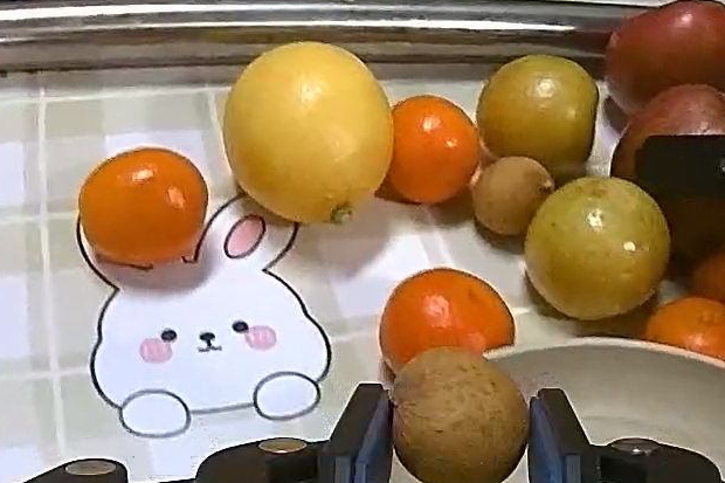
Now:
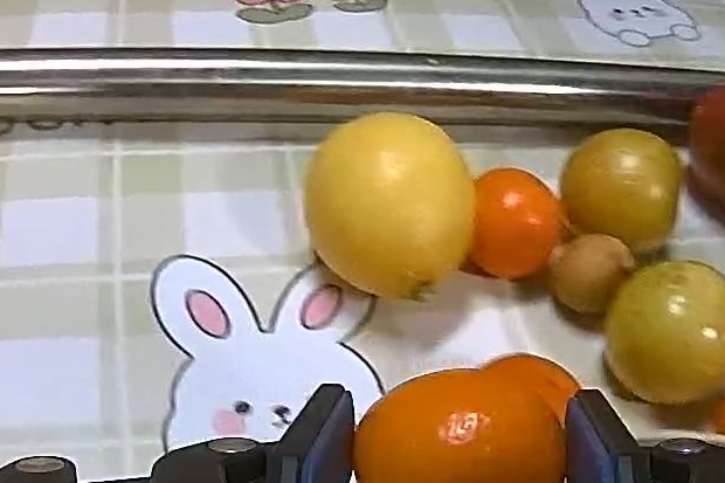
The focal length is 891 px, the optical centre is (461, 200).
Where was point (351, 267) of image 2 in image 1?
[273, 196]
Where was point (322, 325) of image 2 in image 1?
[245, 254]
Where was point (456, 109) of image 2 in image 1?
[374, 45]
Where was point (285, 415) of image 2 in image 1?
[211, 341]
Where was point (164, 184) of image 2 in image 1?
[87, 127]
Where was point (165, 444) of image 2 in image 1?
[93, 374]
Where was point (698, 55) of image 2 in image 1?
out of view
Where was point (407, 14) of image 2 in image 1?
out of view
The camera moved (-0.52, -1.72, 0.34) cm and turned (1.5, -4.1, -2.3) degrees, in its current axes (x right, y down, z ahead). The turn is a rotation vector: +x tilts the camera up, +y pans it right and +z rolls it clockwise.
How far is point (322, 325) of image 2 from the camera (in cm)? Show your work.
Same point in image 1: (245, 254)
Lens distortion: small
With the camera's turn undone = (245, 254) rotated by (-1.5, 4.1, 2.3) degrees = (309, 269)
Disparity in y = 269 - 325 = -56 px
Pixels from centre = 269 - 200 = 69 px
Depth = (focal length * move down - pixels from centre * move ahead) / disparity = (891 * (-1.72) - 69 * 0.34) / (-56) = (-1532.52 - 23.46) / (-56) = -1555.98 / (-56) = 27.8 cm
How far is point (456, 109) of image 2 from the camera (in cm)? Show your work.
Same point in image 1: (374, 45)
Lens distortion: small
With the camera's turn undone = (374, 45) rotated by (-1.5, 4.1, 2.3) degrees = (444, 67)
Disparity in y = 67 - 109 = -42 px
Pixels from centre = 67 - 200 = -133 px
Depth = (focal length * move down - pixels from centre * move ahead) / disparity = (891 * (-1.72) - (-133) * 0.34) / (-42) = (-1532.52 - (-45.22)) / (-42) = -1487.3 / (-42) = 35.4 cm
